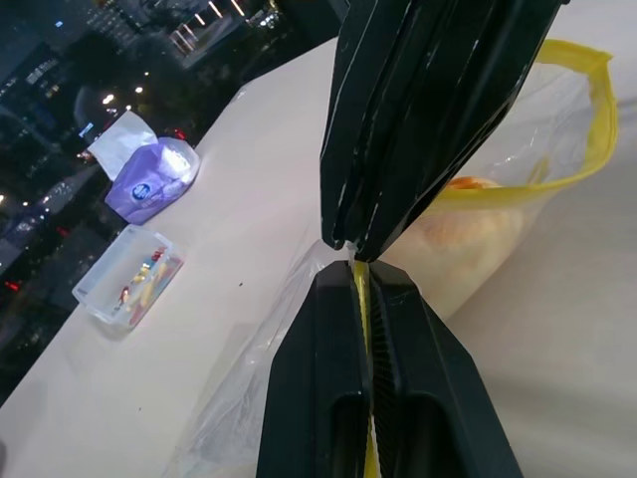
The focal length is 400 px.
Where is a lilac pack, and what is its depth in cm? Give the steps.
Pixel: (160, 169)
Edges: (122, 215), (184, 143)
Span in the image = √((184 − 122)² + (215 − 143)²) = 95 px
Actual span ≈ 13.8 cm
Distance from the camera = focal length × actual span / span in the image = 400 × 13.8 / 95 = 58.1 cm
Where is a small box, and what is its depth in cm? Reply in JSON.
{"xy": [122, 284], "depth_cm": 45.5}
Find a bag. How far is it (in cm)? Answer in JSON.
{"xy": [479, 231], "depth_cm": 16.4}
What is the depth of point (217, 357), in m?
0.283
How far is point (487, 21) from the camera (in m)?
0.066
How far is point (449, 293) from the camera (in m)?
0.176
